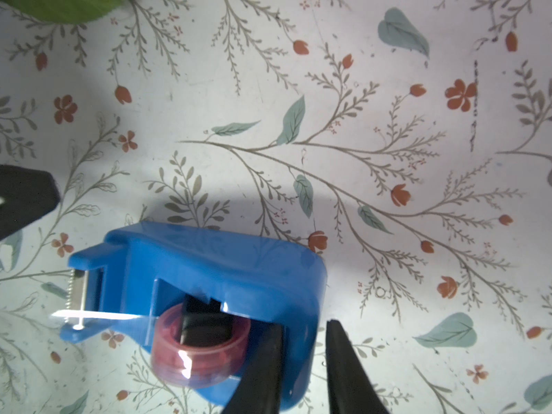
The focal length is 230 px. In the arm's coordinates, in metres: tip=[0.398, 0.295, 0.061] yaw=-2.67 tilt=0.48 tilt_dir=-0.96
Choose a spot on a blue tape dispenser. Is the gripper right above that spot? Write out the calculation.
Blue tape dispenser: pixel (196, 291)
Spot straight below the gripper: (306, 334)
Gap right in the picture ~ -0.047 m
Gap up in the picture ~ 0.015 m
Picture right, in the arm's axes = (cos(yaw), sin(yaw)) = (cos(-2.67), sin(-2.67)) = (-0.891, -0.454)
Picture up, in the arm's axes = (-sin(yaw), cos(yaw)) = (0.454, -0.891)
Move = gap right * picture right + gap up * picture up = -0.047 * (-0.891, -0.454) + 0.015 * (0.454, -0.891) = (0.049, 0.008) m
New position = tip + move = (0.398, 0.295) + (0.049, 0.008) = (0.447, 0.303) m
Distance to move = sqrt(0.049**2 + 0.008**2) = 0.050 m
Lined up (within 0.02 m)? 0.050 >= 0.02, so no
